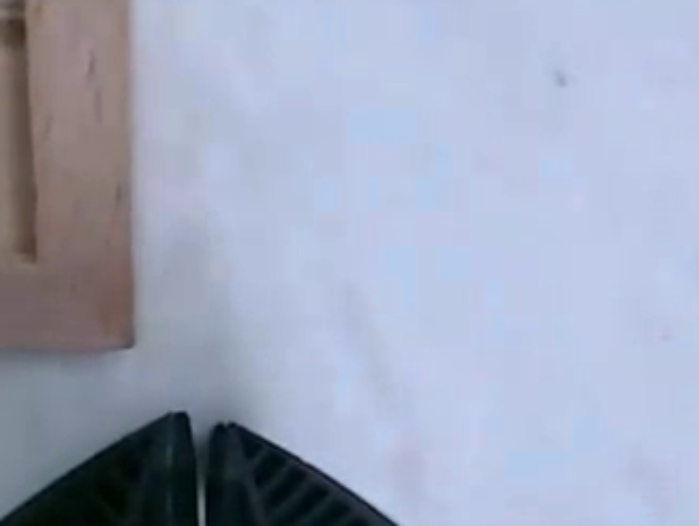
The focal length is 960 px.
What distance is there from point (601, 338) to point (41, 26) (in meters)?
0.077

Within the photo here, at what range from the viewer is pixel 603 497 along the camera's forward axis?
5.19 inches

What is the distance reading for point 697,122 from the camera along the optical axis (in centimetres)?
12.1

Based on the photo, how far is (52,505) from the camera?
10.5 cm

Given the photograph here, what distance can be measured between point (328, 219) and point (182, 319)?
0.071 ft

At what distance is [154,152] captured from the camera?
11.2 centimetres

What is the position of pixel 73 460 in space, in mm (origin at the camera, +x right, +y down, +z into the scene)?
(-35, 25, 120)

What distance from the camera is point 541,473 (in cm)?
13.0

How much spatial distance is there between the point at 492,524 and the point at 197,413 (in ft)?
0.141

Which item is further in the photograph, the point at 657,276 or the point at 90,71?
the point at 657,276

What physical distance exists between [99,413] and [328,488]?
3.1cm

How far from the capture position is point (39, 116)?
9.9 cm

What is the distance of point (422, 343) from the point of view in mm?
123

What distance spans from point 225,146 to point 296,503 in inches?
1.66

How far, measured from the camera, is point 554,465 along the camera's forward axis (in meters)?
0.130

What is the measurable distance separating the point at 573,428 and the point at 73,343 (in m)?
0.066

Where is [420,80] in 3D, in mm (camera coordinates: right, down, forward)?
(8, -21, 115)

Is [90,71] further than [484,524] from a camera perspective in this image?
No

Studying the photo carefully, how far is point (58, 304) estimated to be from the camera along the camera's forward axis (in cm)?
10.4

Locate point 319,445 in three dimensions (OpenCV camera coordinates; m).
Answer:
(-0.004, 0.024, 0.124)

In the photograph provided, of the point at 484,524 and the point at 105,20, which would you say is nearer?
the point at 105,20
